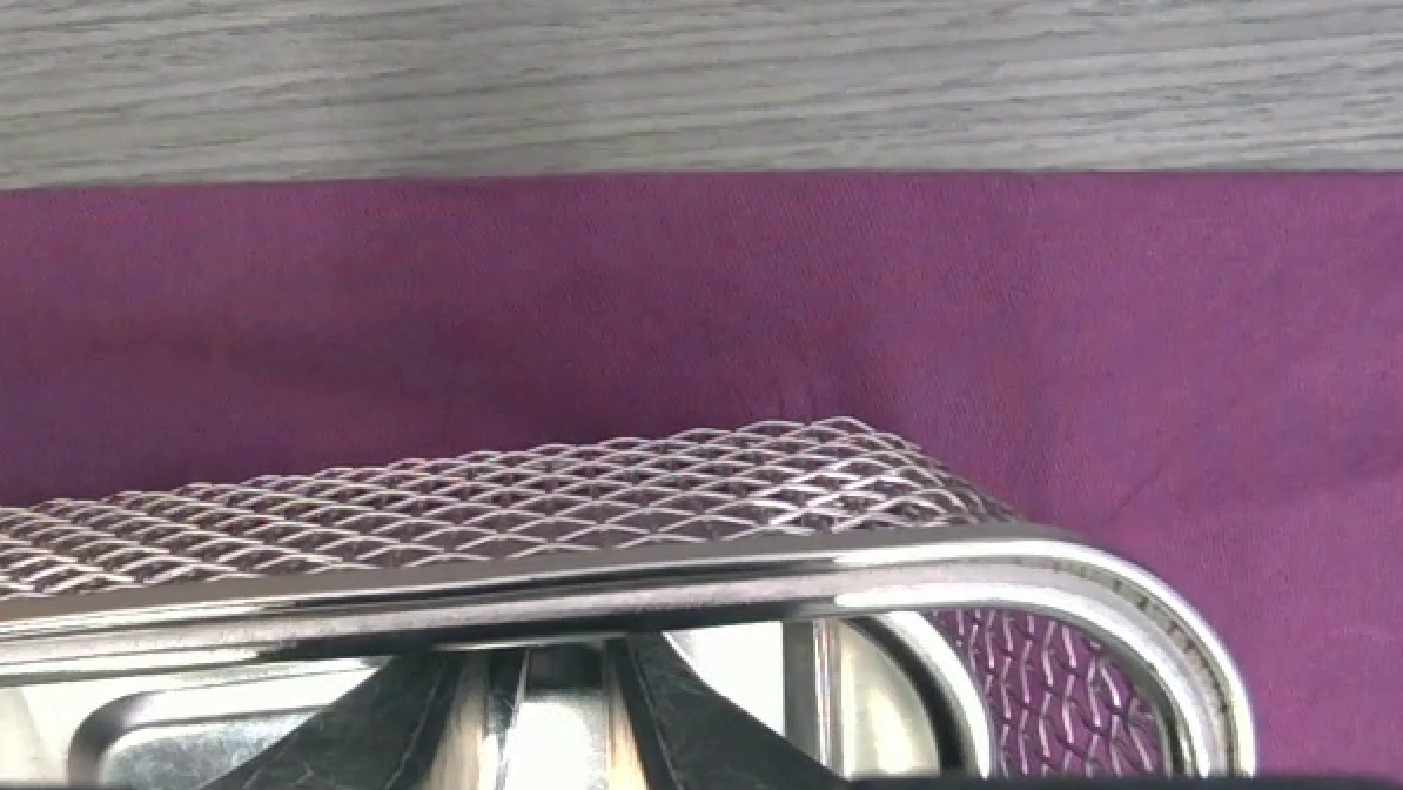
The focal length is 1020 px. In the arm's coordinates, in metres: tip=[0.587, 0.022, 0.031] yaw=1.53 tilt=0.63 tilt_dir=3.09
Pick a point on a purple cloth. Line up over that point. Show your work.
Purple cloth: at (1227, 360)
Where the gripper would land: (540, 606)
Gap right in the picture ≈ 0.100 m
Gap up in the picture ≈ 0.038 m
Picture right, in the arm's axes = (cos(yaw), sin(yaw)) = (cos(1.53), sin(1.53)) = (0.041, 0.999)
Picture up, in the arm's axes = (-sin(yaw), cos(yaw)) = (-0.999, 0.041)
Move = gap right × picture right + gap up × picture up = 0.100 × (0.041, 0.999) + 0.038 × (-0.999, 0.041) = (-0.034, 0.101) m
Goal = tip + move = (0.587, 0.022) + (-0.034, 0.101) = (0.553, 0.123) m
Distance to move = √((-0.034)² + 0.101²) = 0.107 m
Lined up before the move (within 0.02 m)? 0.107 ≥ 0.02, so no
